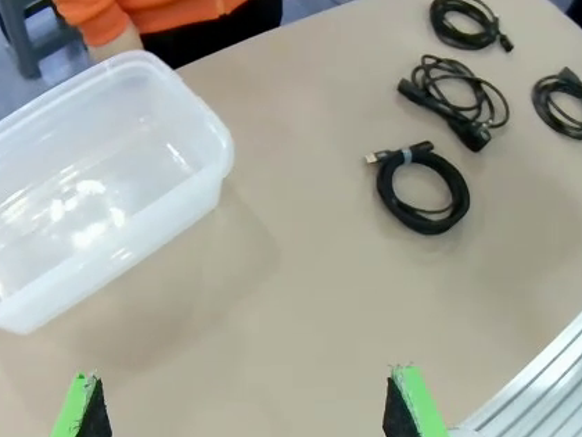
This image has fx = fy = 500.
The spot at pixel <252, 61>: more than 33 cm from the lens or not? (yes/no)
Yes
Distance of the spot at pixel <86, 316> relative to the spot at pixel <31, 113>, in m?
0.243
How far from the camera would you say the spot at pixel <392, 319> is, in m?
0.549
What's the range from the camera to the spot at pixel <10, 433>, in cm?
44.9
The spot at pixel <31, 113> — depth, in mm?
513
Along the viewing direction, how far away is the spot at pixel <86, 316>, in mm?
521
